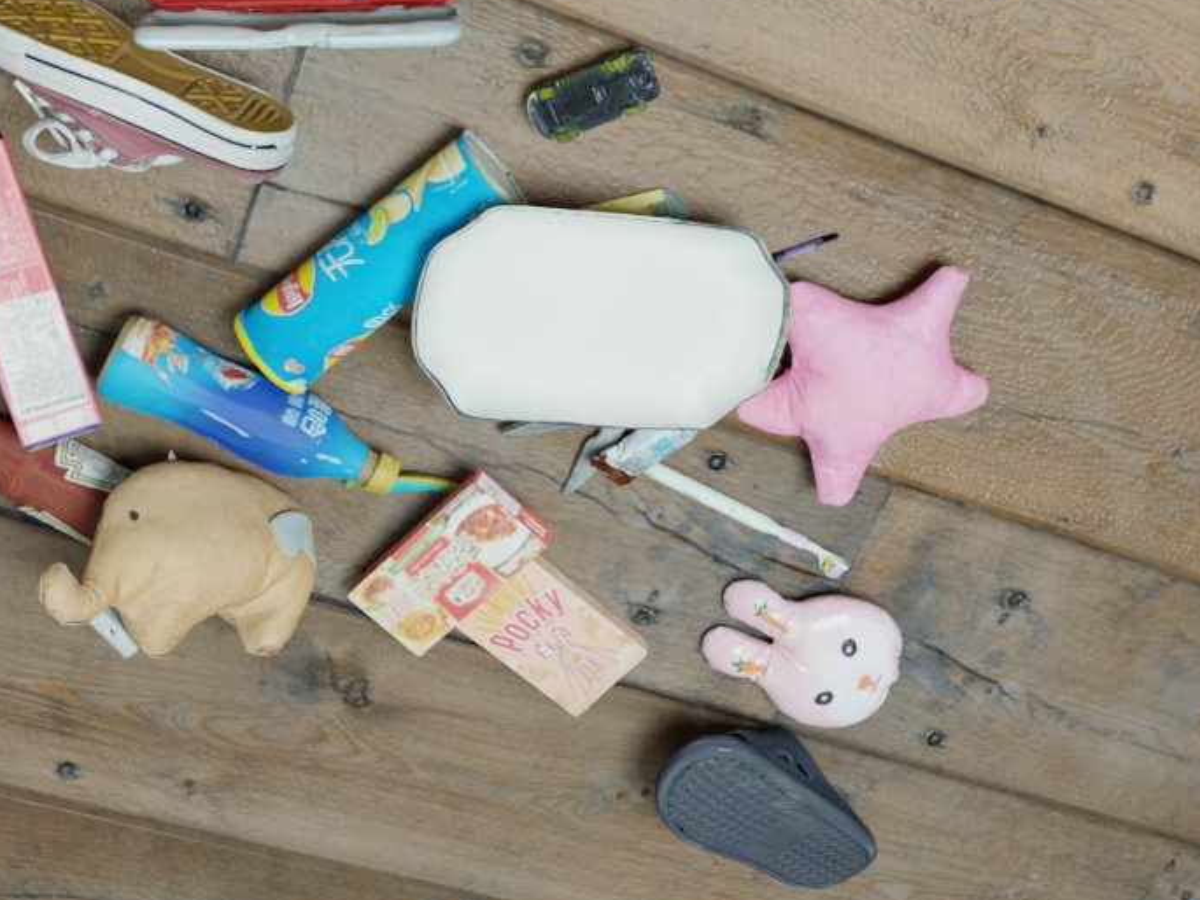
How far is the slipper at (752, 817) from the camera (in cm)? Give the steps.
Edges: (662, 768), (875, 855)
Physical span across the view ~ 19.2 cm
Apparent span = sqrt((875 - 662)**2 + (855 - 768)**2) = 230 px
Focal length ~ 1610 px
Distance = focal length * physical span / apparent span = 1610 * 19.2 / 230 = 134.4 cm
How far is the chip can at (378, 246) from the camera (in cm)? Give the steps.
Edges: (254, 366), (499, 160)
Physical span across the view ~ 22.0 cm
Apparent span = sqrt((499 - 254)**2 + (366 - 160)**2) = 320 px
Distance = focal length * physical span / apparent span = 1610 * 22.0 / 320 = 110.7 cm
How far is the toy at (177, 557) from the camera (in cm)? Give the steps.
Edges: (43, 571), (316, 571)
Physical span across the view ~ 19.2 cm
Apparent span = 316 - 43 = 273 px
Distance = focal length * physical span / apparent span = 1610 * 19.2 / 273 = 113.2 cm
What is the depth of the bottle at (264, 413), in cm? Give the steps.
Edges: (111, 351), (396, 477)
Physical span across the view ~ 22.3 cm
Apparent span = sqrt((396 - 111)**2 + (477 - 351)**2) = 312 px
Distance = focal length * physical span / apparent span = 1610 * 22.3 / 312 = 115.1 cm
